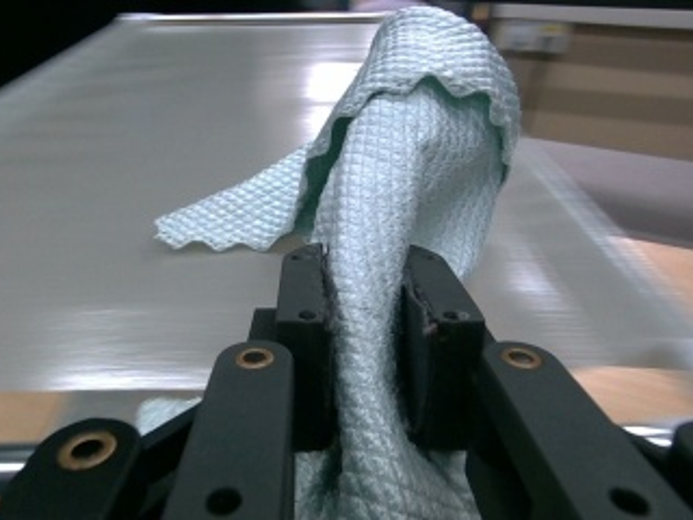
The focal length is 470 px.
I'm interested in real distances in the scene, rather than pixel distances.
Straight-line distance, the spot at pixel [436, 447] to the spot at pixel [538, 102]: 63.8 in.
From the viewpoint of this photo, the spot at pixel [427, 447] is 3.1 in away.
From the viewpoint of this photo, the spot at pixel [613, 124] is 57.6 in away.
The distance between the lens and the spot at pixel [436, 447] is 3.1 in.
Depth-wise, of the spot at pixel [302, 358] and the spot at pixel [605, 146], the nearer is the spot at pixel [302, 358].
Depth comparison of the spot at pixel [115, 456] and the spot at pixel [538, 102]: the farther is the spot at pixel [538, 102].
